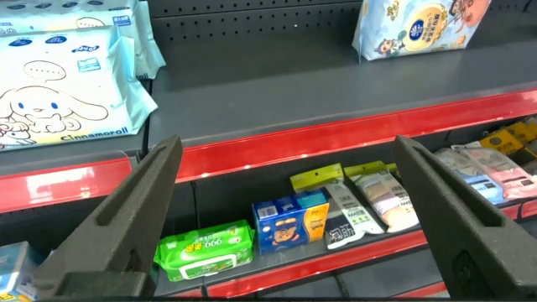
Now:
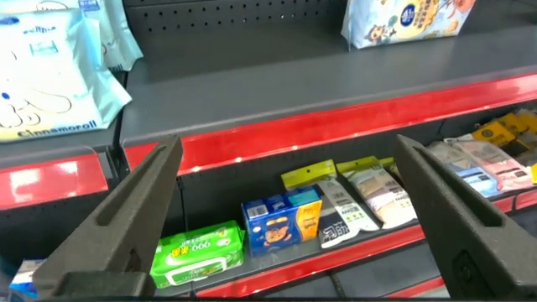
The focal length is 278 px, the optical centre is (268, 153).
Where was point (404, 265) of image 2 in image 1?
[409, 268]
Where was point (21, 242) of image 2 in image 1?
[45, 233]
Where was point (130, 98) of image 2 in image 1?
[156, 106]
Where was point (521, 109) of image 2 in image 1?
[531, 118]
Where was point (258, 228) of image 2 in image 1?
[268, 228]
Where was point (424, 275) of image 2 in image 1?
[428, 279]
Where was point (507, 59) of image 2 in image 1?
[511, 74]
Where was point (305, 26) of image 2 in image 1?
[318, 37]
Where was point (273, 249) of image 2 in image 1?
[281, 248]
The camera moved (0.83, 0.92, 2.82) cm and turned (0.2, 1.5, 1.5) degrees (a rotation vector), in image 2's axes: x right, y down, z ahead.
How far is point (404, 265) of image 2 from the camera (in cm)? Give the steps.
Match in image 1: (409, 268)
Lens distortion: small
Without the rotation = (409, 268) rotated by (-0.2, -1.5, -1.5) degrees = (403, 264)
Disparity in x = 403 - 404 = -1 px, too small to triangulate
Estimated depth ≈ 100.4 cm
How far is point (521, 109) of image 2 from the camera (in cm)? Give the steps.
Match in image 1: (531, 118)
Lens distortion: small
Without the rotation = (531, 118) rotated by (-0.2, -1.5, -1.5) degrees = (516, 113)
Disparity in x = 516 - 521 = -5 px, too small to triangulate
Estimated depth ≈ 92.9 cm
